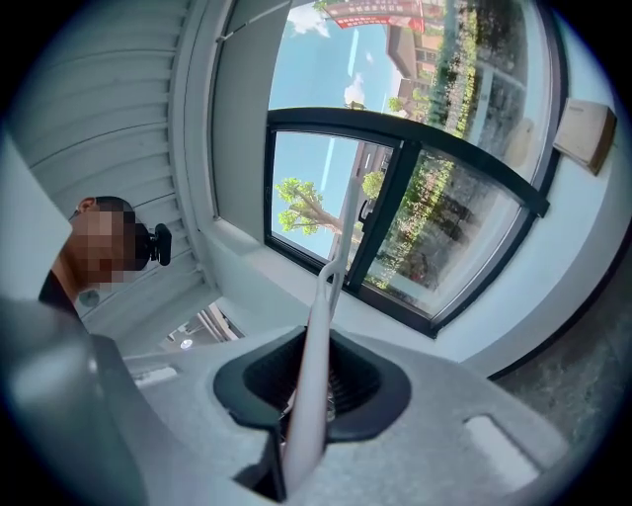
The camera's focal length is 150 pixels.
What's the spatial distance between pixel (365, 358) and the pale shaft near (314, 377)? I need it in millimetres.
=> 30
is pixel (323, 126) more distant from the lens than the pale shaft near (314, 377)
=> yes
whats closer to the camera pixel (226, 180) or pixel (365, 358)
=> pixel (365, 358)
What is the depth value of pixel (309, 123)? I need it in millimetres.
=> 577
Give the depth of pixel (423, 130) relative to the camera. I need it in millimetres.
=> 368
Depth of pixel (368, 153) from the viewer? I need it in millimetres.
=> 581
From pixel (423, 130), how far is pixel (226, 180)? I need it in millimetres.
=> 1302
